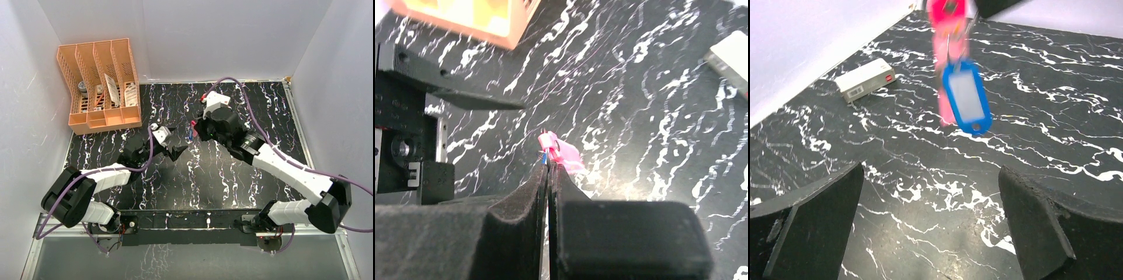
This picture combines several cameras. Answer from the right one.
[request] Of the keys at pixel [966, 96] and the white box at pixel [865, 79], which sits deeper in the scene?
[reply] white box
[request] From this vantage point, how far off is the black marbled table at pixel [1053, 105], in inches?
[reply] 15.5
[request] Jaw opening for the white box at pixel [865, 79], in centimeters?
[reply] 5.9
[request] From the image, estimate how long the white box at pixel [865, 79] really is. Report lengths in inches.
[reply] 4.5
